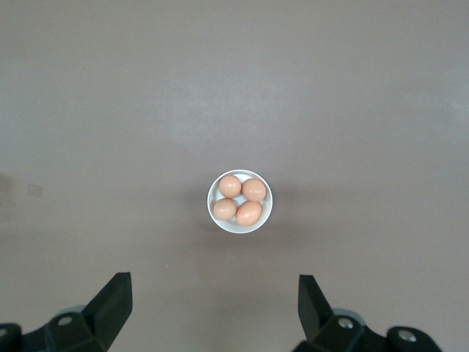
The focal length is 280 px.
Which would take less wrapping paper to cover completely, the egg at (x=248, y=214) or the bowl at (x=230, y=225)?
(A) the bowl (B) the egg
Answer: B
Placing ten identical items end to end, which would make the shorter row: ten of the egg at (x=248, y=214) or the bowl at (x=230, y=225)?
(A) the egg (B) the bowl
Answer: A
